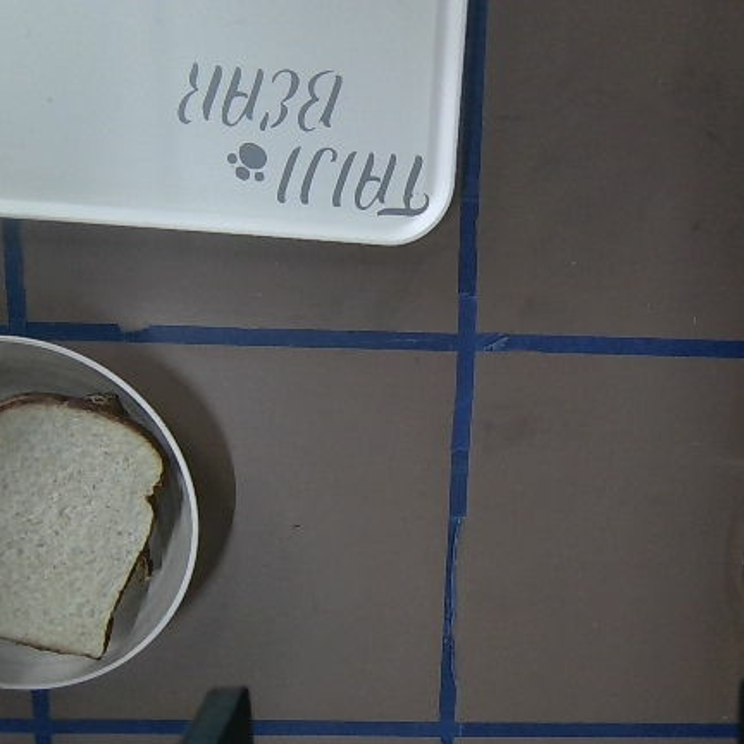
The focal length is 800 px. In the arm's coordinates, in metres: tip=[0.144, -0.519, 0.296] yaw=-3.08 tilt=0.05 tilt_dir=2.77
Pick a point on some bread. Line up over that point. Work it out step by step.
Bread: at (31, 543)
Going straight down, the gripper lands at: (430, 447)
Offset right in the image ≈ -0.220 m
Offset up in the image ≈ -0.043 m
Image right, in the arm's axes = (cos(yaw), sin(yaw)) = (cos(-3.08), sin(-3.08)) = (-0.998, -0.062)
Image up, in the arm's axes = (-sin(yaw), cos(yaw)) = (0.062, -0.998)
Move = offset right × image right + offset up × image up = -0.220 × (-0.998, -0.062) + (-0.043) × (0.062, -0.998) = (0.217, 0.057) m
Target = tip + move = (0.144, -0.519) + (0.217, 0.057) = (0.361, -0.462) m
Length of the move = √(0.217² + 0.057²) = 0.224 m
Lined up to begin with (within 0.02 m)? 0.224 ≥ 0.02, so no
